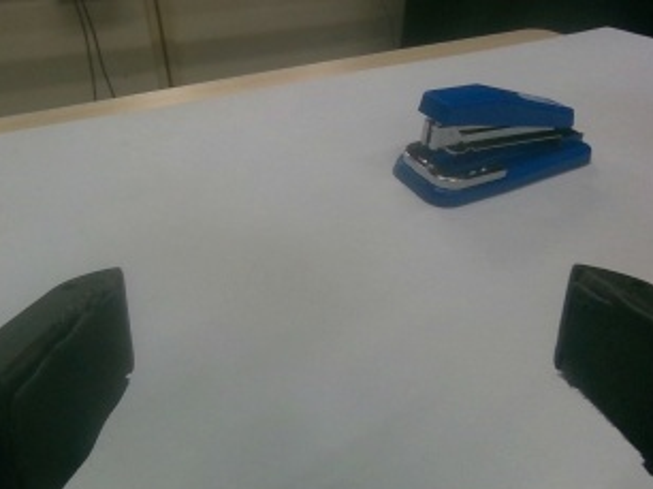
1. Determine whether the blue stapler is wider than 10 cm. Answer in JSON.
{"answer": false}
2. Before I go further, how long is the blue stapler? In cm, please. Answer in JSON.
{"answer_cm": 11.5}
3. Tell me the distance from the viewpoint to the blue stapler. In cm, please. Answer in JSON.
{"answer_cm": 28.6}
